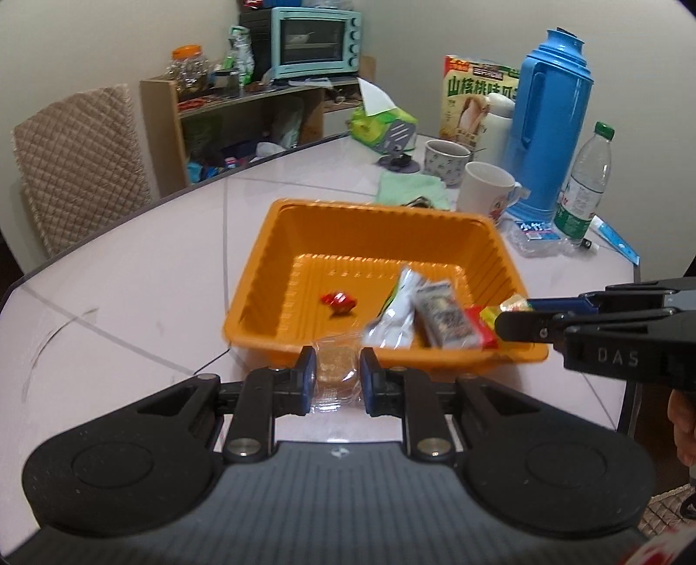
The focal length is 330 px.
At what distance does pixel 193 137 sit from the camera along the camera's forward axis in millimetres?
1163

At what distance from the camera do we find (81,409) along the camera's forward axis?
225mm

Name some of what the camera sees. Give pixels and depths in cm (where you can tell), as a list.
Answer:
- orange tray [278,260]: 34.6 cm
- bench [130,278]: 36.2 cm
- dark printed packet [442,317]: 28.6 cm
- red packet [487,333]
- crinkled silver foil packet [396,317]: 31.0 cm
- small red candy [338,300]: 32.6 cm

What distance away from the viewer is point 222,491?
0.149ft

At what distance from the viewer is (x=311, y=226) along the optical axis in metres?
0.388

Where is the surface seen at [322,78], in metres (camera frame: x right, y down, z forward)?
(-0.066, -0.790, 1.133)

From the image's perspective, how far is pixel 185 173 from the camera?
35.52 inches

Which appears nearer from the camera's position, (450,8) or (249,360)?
(249,360)

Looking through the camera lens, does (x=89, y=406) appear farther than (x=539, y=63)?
No

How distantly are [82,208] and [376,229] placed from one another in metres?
0.982

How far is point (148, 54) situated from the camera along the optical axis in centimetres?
84.6

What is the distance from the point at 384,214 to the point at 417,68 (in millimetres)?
1082

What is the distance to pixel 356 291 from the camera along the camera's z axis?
36.5 cm

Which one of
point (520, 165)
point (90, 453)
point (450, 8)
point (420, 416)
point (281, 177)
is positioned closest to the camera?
point (90, 453)

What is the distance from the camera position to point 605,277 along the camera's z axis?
16.15 inches

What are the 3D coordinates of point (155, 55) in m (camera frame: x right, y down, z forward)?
(-0.692, -0.827, 0.869)

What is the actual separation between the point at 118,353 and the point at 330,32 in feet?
4.410

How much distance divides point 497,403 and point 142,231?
0.514 meters
